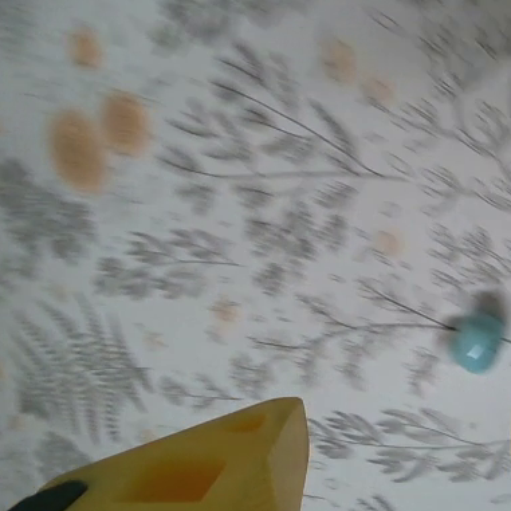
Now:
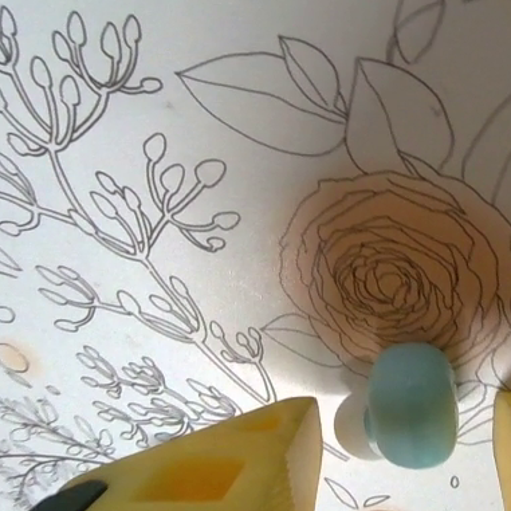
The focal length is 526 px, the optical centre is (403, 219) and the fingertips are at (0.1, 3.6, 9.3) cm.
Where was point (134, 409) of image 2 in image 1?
[461, 273]
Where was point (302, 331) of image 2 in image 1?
out of view
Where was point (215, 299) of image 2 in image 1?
out of view
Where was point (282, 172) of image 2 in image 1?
out of view
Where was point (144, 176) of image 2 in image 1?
[508, 100]
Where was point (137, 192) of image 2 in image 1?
[501, 111]
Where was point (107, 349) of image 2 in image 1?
[453, 224]
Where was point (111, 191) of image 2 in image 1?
[486, 112]
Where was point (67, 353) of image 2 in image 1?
[424, 232]
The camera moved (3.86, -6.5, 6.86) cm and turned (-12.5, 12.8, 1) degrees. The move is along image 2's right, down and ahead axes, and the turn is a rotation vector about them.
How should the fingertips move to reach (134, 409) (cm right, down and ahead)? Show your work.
Same point in image 1: (461, 273)
Lens distortion: small
Without the rotation = (461, 273) rotated by (12.5, -12.8, -1) degrees = (342, 157)
Disparity in y = 157 - 409 = -252 px
Pixels from centre = 157 - 219 = -62 px
Depth = (focal length · move down - pixels from centre · move ahead) / disparity = (526 · (-6.5) - (-62) · 6.86) / (-252) = (-3419 - (-425.32)) / (-252) = -2993.68 / (-252) = 11.9 cm
Right of the camera ≈ -6.2 cm
Down from the camera ≈ 4.4 cm
From the fingertips = (right, down, depth) - fingertips = (-6.2, 4.4, 11.9) - (0.1, 3.6, 9.3) = (-6.3, 0.8, 2.6) cm
If I closed now, would that point be between the fingertips? no
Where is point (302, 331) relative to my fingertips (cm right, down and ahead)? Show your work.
Same point in image 1: out of view, so can't triangulate
Depth by eye ≈ 9.4 cm
Right of the camera = (x - centre x) · depth / focal length = (302 - 403) · 9.4 / 526 = -1.8 cm
Down from the camera = (y - centre y) · depth / focal length = (331 - 219) · 9.4 / 526 = 2.0 cm
From the fingertips = (right, down, depth) - fingertips = (-1.8, 2.0, 9.4) - (0.1, 3.6, 9.3) = (-1.9, -1.6, 0.1) cm
If I closed now, would that point be between the fingertips? maybe
